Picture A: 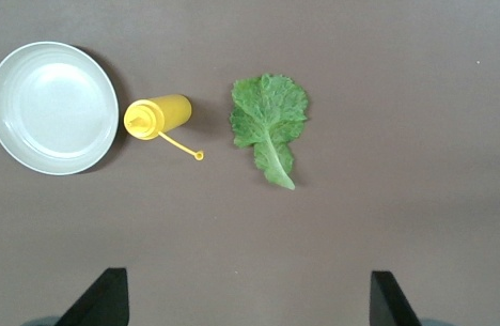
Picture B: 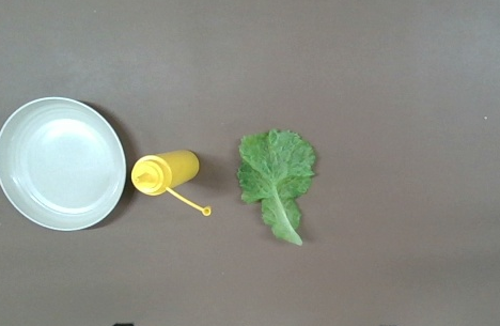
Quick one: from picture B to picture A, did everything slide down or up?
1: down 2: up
2
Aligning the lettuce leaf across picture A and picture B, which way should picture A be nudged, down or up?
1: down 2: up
1
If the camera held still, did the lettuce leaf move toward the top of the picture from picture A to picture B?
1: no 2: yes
1
